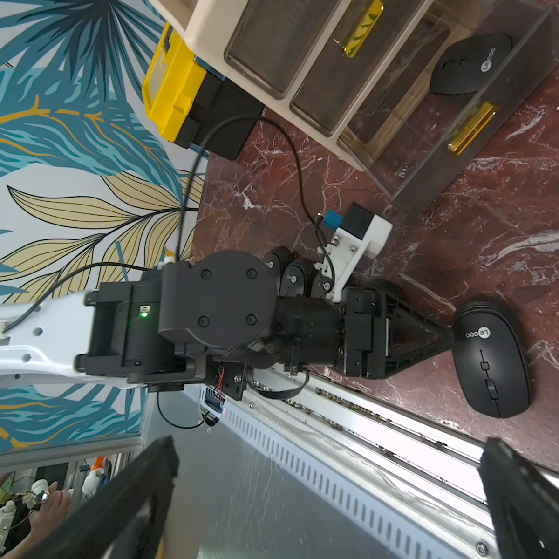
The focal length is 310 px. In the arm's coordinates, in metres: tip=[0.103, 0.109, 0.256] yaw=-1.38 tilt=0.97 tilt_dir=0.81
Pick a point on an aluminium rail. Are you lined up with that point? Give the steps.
Aluminium rail: pixel (369, 425)
Where the gripper would land if it went straight down: (506, 401)
Offset right in the image ≈ -0.154 m
Offset up in the image ≈ -0.036 m
Image right, in the arm's axes = (cos(yaw), sin(yaw)) = (cos(-1.38), sin(-1.38)) = (0.190, -0.982)
Image up, in the arm's axes = (-sin(yaw), cos(yaw)) = (0.982, 0.190)
Move = offset right × image right + offset up × image up = -0.154 × (0.190, -0.982) + (-0.036) × (0.982, 0.190) = (-0.065, 0.144) m
New position = tip + move = (0.103, 0.109) + (-0.065, 0.144) = (0.038, 0.253) m
Distance to move = √((-0.065)² + 0.144²) = 0.158 m
Lined up (within 0.02 m)? 0.158 ≥ 0.02, so no
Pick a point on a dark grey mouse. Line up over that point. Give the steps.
Dark grey mouse: pixel (490, 357)
Where the gripper would land if it went straight down: (506, 401)
Offset right in the image ≈ -0.006 m
Offset up in the image ≈ 0.034 m
Image right, in the arm's axes = (cos(yaw), sin(yaw)) = (cos(-1.38), sin(-1.38)) = (0.190, -0.982)
Image up, in the arm's axes = (-sin(yaw), cos(yaw)) = (0.982, 0.190)
Move = offset right × image right + offset up × image up = -0.006 × (0.190, -0.982) + 0.034 × (0.982, 0.190) = (0.032, 0.012) m
New position = tip + move = (0.103, 0.109) + (0.032, 0.012) = (0.135, 0.121) m
Distance to move = √(0.032² + 0.012²) = 0.034 m
Already lined up (within 0.02 m)? 0.034 ≥ 0.02, so no
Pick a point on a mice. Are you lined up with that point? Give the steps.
Mice: pixel (471, 66)
Where the gripper would land if it went straight down: (506, 401)
Offset right in the image ≈ 0.014 m (as if seen from straight overhead; perspective puts the point's pixel left of the landing spot)
Offset up in the image ≈ 0.296 m
Image right, in the arm's axes = (cos(yaw), sin(yaw)) = (cos(-1.38), sin(-1.38)) = (0.190, -0.982)
Image up, in the arm's axes = (-sin(yaw), cos(yaw)) = (0.982, 0.190)
Move = offset right × image right + offset up × image up = 0.014 × (0.190, -0.982) + 0.296 × (0.982, 0.190) = (0.293, 0.042) m
New position = tip + move = (0.103, 0.109) + (0.293, 0.042) = (0.396, 0.151) m
Distance to move = √(0.293² + 0.042²) = 0.296 m
Lined up (within 0.02 m)? 0.296 ≥ 0.02, so no
